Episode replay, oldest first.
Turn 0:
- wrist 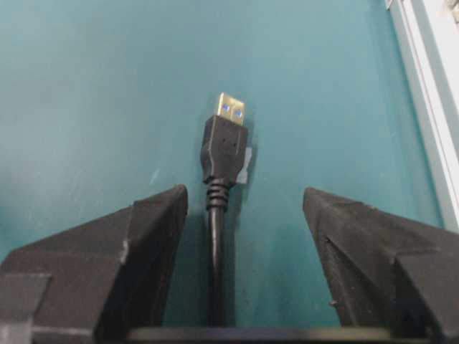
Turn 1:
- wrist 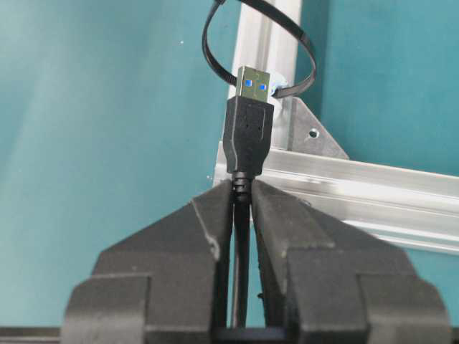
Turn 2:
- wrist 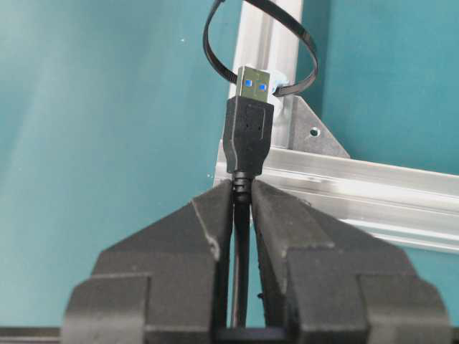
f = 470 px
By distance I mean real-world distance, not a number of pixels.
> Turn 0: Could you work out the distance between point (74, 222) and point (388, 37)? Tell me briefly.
About 169 mm.
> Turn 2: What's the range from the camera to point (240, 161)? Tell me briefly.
Approximately 159 mm.
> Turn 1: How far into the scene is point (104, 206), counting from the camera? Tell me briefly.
Close to 219 mm.
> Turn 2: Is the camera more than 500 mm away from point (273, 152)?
No.
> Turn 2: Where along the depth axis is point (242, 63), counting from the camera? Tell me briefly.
I'd estimate 225 mm.
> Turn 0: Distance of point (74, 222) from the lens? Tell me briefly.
It's roughly 160 mm from the lens.
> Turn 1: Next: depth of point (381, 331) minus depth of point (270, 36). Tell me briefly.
Close to -163 mm.
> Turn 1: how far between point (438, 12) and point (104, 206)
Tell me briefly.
Estimated: 218 mm.
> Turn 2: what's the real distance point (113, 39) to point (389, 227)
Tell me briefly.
Roughly 169 mm.
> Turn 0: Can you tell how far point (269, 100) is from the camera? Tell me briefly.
Somewhere near 199 mm.
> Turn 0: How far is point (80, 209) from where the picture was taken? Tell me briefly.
Estimated at 158 mm.
